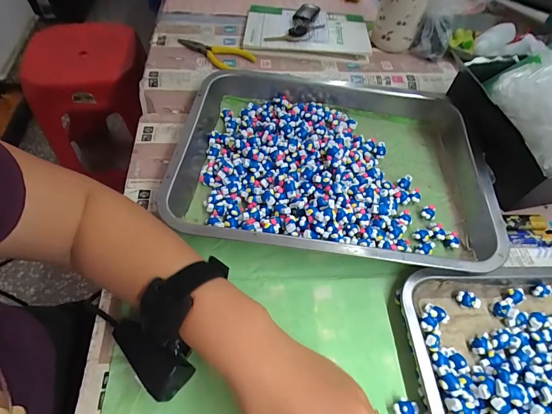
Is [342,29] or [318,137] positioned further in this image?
[342,29]

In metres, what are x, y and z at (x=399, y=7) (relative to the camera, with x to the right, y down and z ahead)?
(0.175, -0.283, 0.470)

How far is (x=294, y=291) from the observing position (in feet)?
1.071

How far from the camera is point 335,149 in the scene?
397 mm

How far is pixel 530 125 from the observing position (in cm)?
34.9

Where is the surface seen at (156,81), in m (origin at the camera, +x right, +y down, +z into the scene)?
(-0.173, -0.182, 0.480)

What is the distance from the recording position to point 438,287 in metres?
0.332

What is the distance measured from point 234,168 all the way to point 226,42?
1.083ft

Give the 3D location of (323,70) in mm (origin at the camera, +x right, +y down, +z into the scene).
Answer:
(73, -213, 515)

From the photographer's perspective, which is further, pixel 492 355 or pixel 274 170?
pixel 274 170

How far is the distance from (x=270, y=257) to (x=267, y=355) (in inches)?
5.45

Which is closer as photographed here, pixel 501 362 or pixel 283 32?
pixel 501 362

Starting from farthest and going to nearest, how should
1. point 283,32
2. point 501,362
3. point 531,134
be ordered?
1. point 283,32
2. point 531,134
3. point 501,362

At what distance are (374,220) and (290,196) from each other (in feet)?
0.317

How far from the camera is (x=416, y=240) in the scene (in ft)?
1.183

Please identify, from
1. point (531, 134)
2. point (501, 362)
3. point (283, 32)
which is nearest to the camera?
point (501, 362)

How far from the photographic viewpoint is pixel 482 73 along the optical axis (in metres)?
0.440

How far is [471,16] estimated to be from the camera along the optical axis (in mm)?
560

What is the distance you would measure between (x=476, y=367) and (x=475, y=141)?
0.850 feet

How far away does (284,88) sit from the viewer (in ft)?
1.548

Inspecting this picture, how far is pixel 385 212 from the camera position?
359 mm

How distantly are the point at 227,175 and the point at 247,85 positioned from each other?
16.9cm

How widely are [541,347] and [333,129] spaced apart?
308mm
